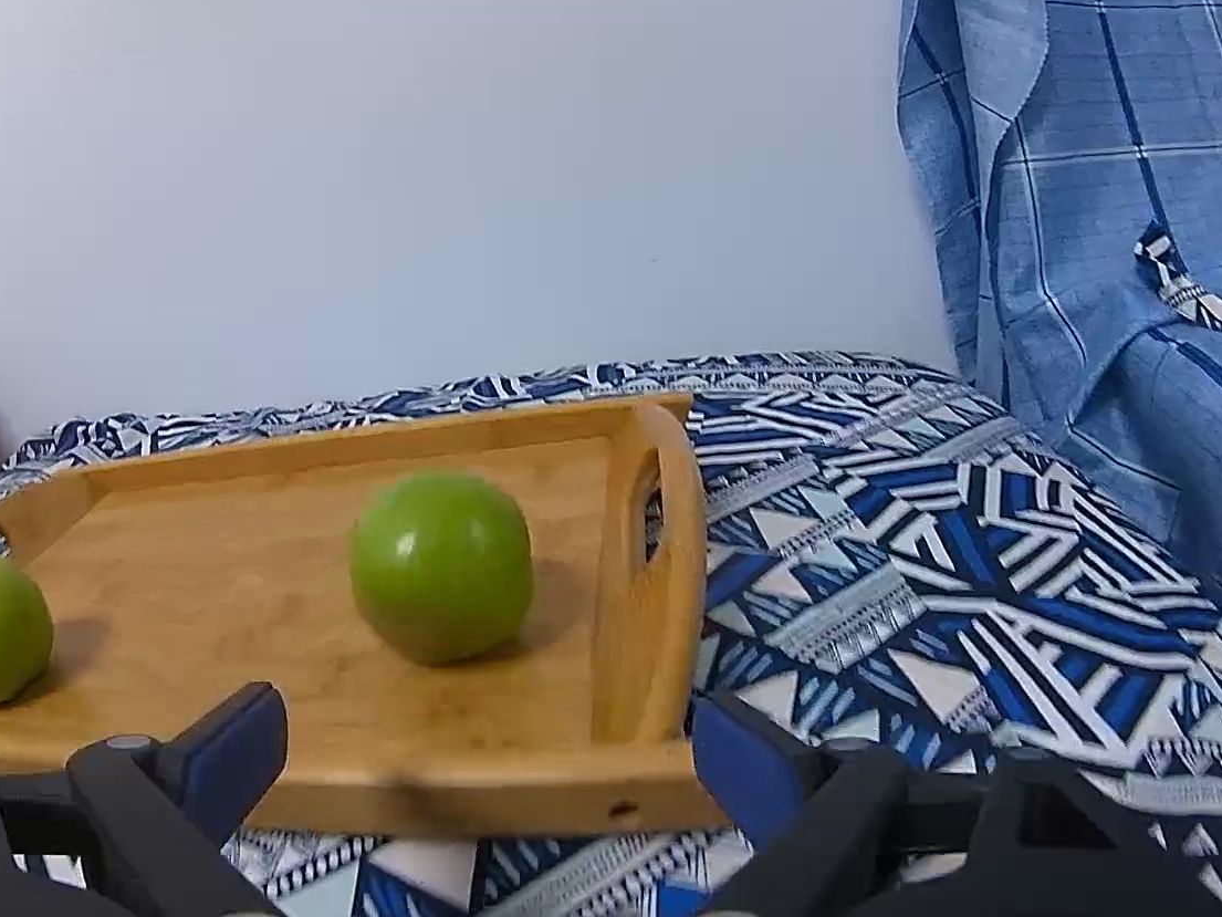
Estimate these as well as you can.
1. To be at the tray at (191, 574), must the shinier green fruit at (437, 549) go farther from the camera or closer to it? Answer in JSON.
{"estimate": "farther"}
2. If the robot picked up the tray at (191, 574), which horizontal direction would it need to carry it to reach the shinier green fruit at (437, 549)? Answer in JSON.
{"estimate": "right"}
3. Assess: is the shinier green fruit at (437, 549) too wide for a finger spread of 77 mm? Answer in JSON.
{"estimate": false}
